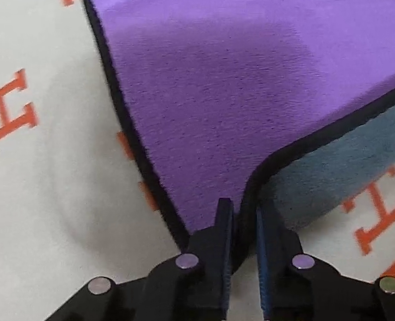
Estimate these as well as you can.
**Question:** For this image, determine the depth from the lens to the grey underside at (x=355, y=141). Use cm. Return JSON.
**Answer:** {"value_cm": 12.1}

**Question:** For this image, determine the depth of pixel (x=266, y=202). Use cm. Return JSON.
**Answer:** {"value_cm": 11.1}

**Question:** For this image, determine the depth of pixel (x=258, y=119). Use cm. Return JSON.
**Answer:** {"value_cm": 14.3}

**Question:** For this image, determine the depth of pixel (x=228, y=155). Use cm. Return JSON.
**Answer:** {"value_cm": 14.0}

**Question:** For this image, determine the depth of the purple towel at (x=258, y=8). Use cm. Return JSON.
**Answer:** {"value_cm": 15.6}

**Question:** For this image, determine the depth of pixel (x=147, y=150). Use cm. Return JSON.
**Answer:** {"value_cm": 14.0}

